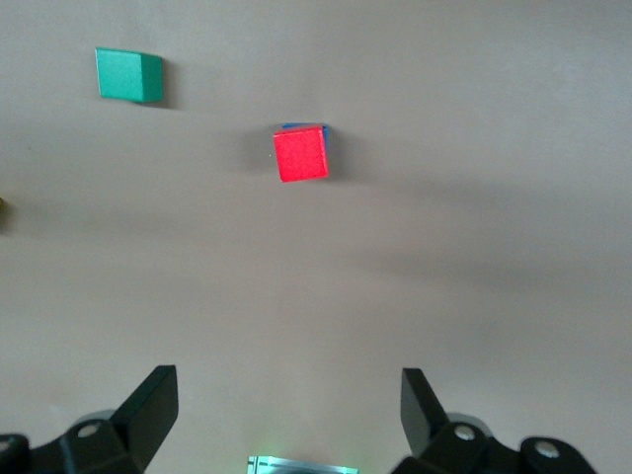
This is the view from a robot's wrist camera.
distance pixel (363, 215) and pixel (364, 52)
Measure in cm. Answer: Roughly 19.5 cm.
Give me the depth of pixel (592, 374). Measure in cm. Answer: Approximately 58.4 cm.
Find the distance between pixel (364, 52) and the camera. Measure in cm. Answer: Maybe 43.3 cm.
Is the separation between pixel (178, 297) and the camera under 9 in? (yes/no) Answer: No
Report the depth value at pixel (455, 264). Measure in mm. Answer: I'd estimate 524 mm.
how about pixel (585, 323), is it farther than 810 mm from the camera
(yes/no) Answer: No
